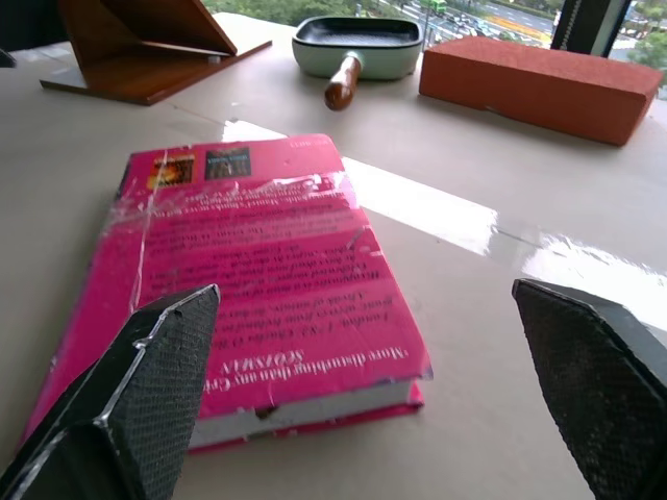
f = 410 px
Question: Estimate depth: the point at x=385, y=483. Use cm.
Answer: 14.6 cm

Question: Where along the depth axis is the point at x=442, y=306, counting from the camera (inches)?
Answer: 8.5 in

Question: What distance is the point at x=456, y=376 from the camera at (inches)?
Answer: 7.1 in

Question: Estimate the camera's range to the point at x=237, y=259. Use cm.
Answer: 19.8 cm

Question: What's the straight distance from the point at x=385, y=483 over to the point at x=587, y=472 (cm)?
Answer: 9.1 cm

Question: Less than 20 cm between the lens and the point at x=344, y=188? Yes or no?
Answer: no

